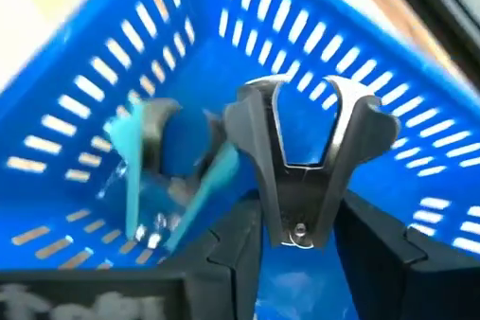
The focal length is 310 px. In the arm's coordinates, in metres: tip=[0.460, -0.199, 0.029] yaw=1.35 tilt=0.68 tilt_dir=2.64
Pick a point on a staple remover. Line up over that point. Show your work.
Staple remover: pixel (300, 194)
Where the gripper would land: (304, 205)
Error right in the image ≈ -0.006 m
Error up in the image ≈ 0.001 m
Image right, in the arm's axes = (cos(yaw), sin(yaw)) = (cos(1.35), sin(1.35)) = (0.219, 0.976)
Image up, in the arm's axes = (-sin(yaw), cos(yaw)) = (-0.976, 0.219)
Move = error right × image right + error up × image up = -0.006 × (0.219, 0.976) + 0.001 × (-0.976, 0.219) = (-0.002, -0.006) m
New position = tip + move = (0.460, -0.199) + (-0.002, -0.006) = (0.458, -0.205) m
Distance to move = √((-0.002)² + (-0.006)²) = 0.006 m
Already lined up (within 0.02 m)? 0.006 < 0.02, so yes
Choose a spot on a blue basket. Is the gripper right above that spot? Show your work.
Blue basket: pixel (466, 164)
Where the gripper would land: (304, 205)
Error right in the image ≈ 0.073 m
Error up in the image ≈ 0.020 m
Image right, in the arm's axes = (cos(yaw), sin(yaw)) = (cos(1.35), sin(1.35)) = (0.219, 0.976)
Image up, in the arm's axes = (-sin(yaw), cos(yaw)) = (-0.976, 0.219)
Move = error right × image right + error up × image up = 0.073 × (0.219, 0.976) + 0.020 × (-0.976, 0.219) = (-0.004, 0.076) m
New position = tip + move = (0.460, -0.199) + (-0.004, 0.076) = (0.456, -0.123) m
Distance to move = √((-0.004)² + 0.076²) = 0.076 m
Lined up (within 0.02 m)? 0.076 ≥ 0.02, so no
